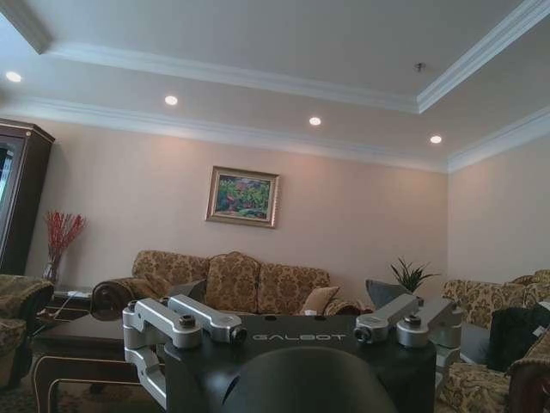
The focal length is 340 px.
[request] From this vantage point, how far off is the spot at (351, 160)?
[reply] 4.11 meters.
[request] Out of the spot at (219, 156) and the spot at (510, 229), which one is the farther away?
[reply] The spot at (219, 156).
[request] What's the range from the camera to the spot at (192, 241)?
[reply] 3.70 meters.
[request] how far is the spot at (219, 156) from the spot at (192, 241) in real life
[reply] 1.02 meters.
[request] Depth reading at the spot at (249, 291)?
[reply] 3.37 meters.
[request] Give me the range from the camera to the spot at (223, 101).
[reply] 3.40 meters.
